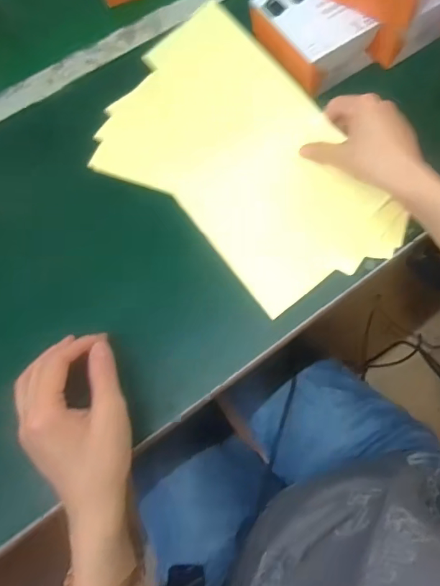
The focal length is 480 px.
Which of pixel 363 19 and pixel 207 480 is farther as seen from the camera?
pixel 207 480

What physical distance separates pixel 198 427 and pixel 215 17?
526 millimetres

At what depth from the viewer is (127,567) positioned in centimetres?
42.4

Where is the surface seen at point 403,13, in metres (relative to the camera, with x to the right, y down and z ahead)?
(0.189, -0.286, 0.428)

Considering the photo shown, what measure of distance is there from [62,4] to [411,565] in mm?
845

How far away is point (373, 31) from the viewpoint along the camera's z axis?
0.47 m

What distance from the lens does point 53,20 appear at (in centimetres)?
74.8

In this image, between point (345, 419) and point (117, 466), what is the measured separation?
305mm

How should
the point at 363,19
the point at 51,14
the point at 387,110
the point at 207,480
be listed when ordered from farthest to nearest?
the point at 51,14, the point at 207,480, the point at 363,19, the point at 387,110

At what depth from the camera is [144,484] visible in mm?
650

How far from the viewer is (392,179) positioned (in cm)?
40.5

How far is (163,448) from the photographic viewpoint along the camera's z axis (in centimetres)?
66.2

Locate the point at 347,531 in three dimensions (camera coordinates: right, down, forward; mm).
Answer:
(114, 198, 427)

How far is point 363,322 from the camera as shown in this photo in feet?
3.59

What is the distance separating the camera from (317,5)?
0.47 metres

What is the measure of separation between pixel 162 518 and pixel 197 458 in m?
0.07

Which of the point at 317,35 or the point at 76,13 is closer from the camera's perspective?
the point at 317,35

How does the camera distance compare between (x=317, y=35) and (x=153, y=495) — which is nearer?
(x=317, y=35)

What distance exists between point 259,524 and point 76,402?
240 millimetres

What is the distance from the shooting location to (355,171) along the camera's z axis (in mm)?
434

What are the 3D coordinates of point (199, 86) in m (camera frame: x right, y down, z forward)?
(-0.020, -0.254, 0.562)

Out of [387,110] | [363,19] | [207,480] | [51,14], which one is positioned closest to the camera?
[387,110]

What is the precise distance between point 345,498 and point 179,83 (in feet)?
1.60
